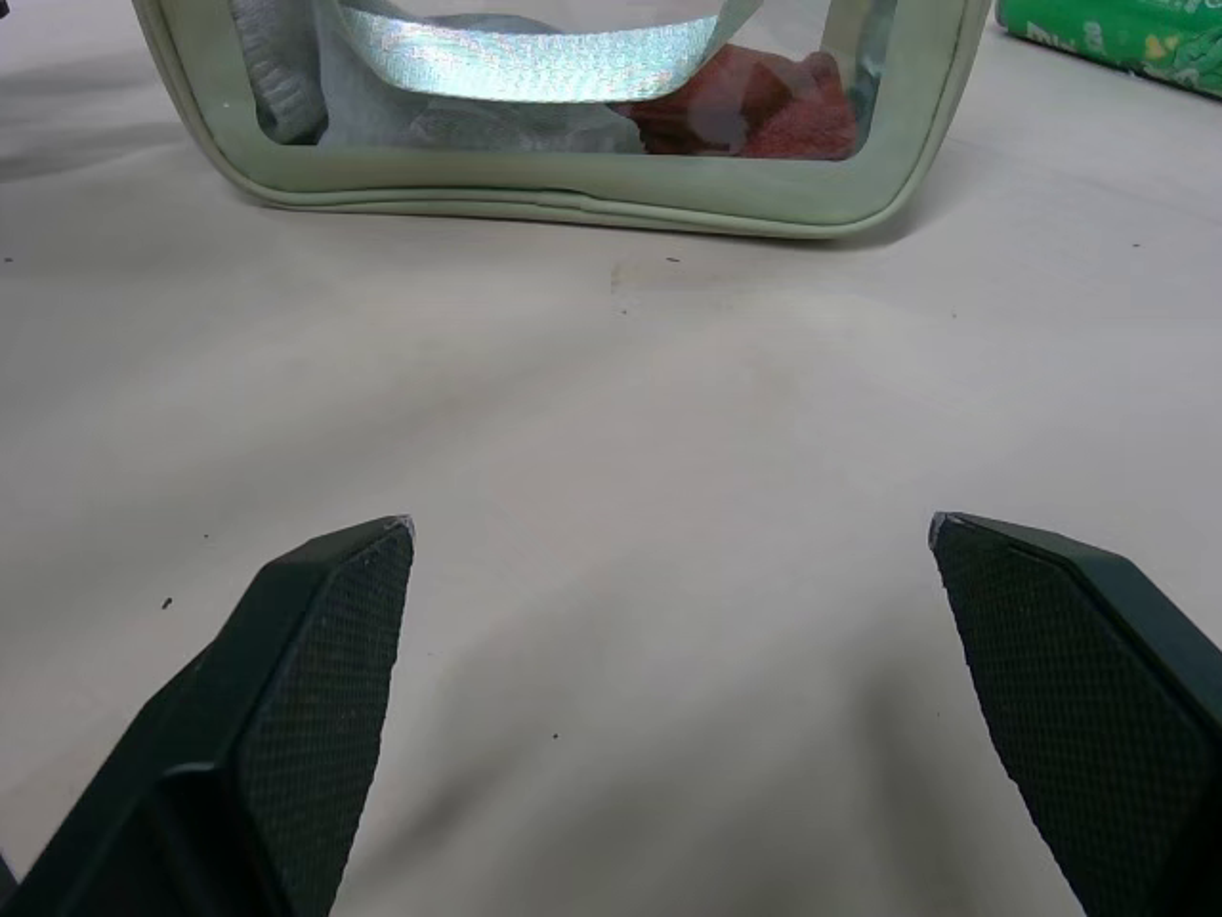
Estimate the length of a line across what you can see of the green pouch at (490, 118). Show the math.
Actual size ≈ 24.3 cm
Opposite edges: (184, 118), (949, 118)
Size in the image = 949 - 184 = 765 px
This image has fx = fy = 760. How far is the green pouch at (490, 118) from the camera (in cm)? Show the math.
Depth = focal length × actual size / size in the image = 760 × 24.3 / 765 = 24.1 cm
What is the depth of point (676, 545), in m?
0.17
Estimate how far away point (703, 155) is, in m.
0.24
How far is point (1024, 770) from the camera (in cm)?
8.1
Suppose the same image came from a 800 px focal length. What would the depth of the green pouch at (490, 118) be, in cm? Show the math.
Depth = focal length × actual size / size in the image = 800 × 24.3 / 765 = 25.4 cm
